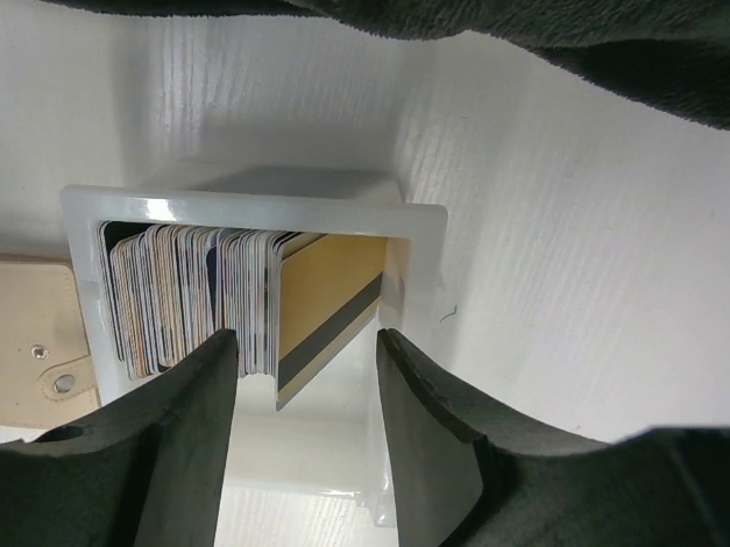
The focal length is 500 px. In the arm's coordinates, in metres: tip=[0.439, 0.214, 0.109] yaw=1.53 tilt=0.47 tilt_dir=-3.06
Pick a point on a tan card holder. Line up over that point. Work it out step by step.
Tan card holder: pixel (9, 290)
Spot straight below the gripper: (310, 301)
Error right in the image ~ -0.156 m
Error up in the image ~ -0.031 m, ignoring height (the point only appears above the landing spot because of the viewpoint)
Image right, in the arm's axes = (cos(yaw), sin(yaw)) = (cos(1.53), sin(1.53)) = (0.041, 0.999)
Image up, in the arm's axes = (-sin(yaw), cos(yaw)) = (-0.999, 0.041)
Move = error right * image right + error up * image up = -0.156 * (0.041, 0.999) + (-0.031) * (-0.999, 0.041) = (0.025, -0.157) m
Goal = tip + move = (0.439, 0.214) + (0.025, -0.157) = (0.464, 0.057) m
Length of the move = sqrt(0.025**2 + (-0.157)**2) = 0.159 m
Lined up to begin with (within 0.02 m)? 0.159 >= 0.02, so no
